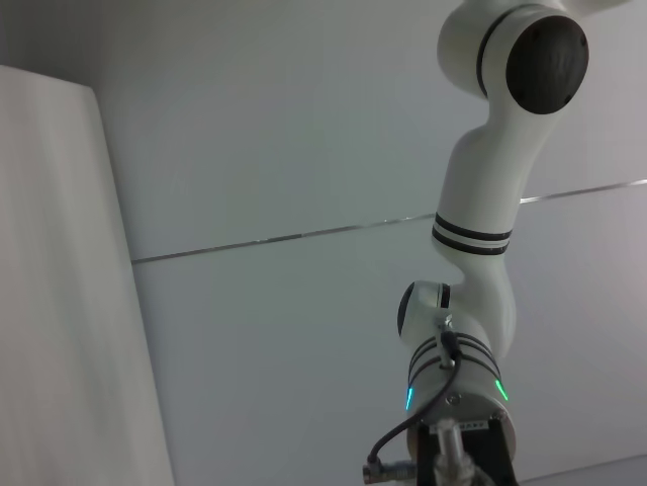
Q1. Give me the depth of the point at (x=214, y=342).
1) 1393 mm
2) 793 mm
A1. 2

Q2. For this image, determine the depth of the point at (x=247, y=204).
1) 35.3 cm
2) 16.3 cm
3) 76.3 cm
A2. 3

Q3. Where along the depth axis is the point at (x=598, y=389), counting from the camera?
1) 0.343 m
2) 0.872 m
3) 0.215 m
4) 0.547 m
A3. 2

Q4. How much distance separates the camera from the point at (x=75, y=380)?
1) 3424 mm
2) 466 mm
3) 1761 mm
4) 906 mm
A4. 2

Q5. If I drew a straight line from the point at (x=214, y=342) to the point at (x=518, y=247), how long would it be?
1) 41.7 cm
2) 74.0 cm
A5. 1

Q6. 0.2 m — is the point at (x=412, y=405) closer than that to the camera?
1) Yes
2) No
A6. 2

